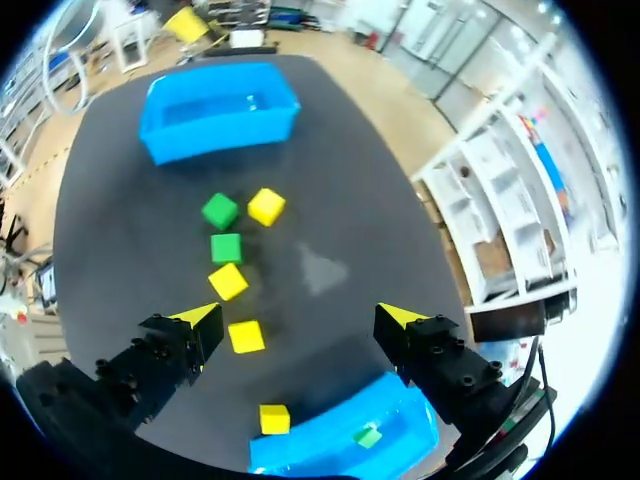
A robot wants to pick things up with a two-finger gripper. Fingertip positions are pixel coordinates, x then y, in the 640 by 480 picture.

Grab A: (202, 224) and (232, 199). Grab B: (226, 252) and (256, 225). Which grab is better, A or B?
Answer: A

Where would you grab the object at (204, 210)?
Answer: [[201, 223], [240, 203]]

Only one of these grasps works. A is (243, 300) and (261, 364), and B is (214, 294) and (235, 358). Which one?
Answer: A

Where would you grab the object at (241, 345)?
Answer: [[223, 338], [270, 329]]

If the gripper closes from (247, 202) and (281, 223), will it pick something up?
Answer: Yes

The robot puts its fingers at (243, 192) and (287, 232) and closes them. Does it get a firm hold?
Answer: Yes

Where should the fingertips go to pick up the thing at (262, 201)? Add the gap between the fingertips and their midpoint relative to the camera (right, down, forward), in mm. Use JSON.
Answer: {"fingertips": [[249, 198], [283, 222]], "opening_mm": 55, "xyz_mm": [-52, -29, 265]}

